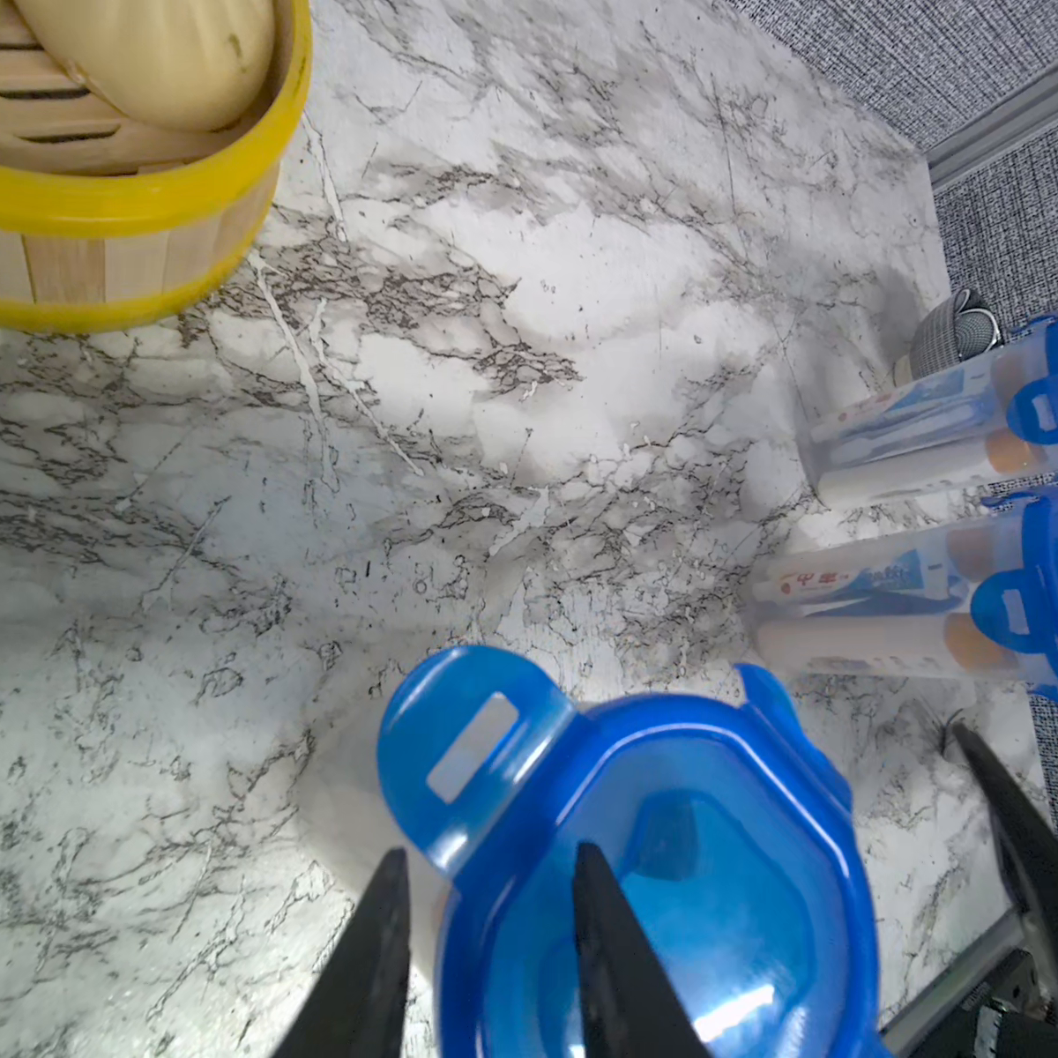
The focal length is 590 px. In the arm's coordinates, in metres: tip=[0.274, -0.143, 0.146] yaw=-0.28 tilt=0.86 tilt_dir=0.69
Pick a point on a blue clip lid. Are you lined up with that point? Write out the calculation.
Blue clip lid: pixel (722, 879)
Spot straight below the gripper: (480, 873)
Error right in the picture ≈ 0.037 m
Error up in the picture ≈ -0.003 m
Picture right, in the arm's axes = (cos(yaw), sin(yaw)) = (cos(-0.28), sin(-0.28)) = (0.961, -0.276)
Picture up, in the arm's axes = (-sin(yaw), cos(yaw)) = (0.276, 0.961)
Move = error right · picture right + error up · picture up = 0.037 · (0.961, -0.276) + (-0.003) · (0.276, 0.961) = (0.035, -0.013) m
New position = tip + move = (0.274, -0.143) + (0.035, -0.013) = (0.309, -0.156) m
Length of the move = √(0.035² + (-0.013)²) = 0.037 m
Lined up (within 0.02 m)? 0.037 ≥ 0.02, so no
